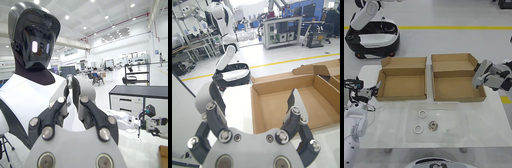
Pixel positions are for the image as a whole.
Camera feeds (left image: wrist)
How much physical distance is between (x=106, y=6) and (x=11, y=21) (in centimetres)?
511.6

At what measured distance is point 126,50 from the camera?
5811mm

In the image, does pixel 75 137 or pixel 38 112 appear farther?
pixel 38 112

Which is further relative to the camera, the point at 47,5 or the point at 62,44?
the point at 62,44

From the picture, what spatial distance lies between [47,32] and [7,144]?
2.173 m

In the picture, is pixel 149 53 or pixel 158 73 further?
pixel 149 53

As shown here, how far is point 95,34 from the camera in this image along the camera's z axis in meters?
6.228

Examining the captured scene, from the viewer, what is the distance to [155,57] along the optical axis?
15.622 ft

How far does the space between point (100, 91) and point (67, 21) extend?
14.193 feet

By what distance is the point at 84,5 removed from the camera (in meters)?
3.315

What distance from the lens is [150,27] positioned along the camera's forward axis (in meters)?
4.465

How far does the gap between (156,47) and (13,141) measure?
7.520 meters

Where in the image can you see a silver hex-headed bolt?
[69, 82]

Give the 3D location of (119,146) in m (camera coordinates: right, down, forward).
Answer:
(0.257, 0.450, 0.555)

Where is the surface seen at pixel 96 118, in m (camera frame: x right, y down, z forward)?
(0.010, 0.031, 0.071)

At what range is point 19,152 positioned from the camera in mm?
1114

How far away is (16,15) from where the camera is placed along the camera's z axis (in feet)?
0.561

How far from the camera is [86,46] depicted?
6651mm
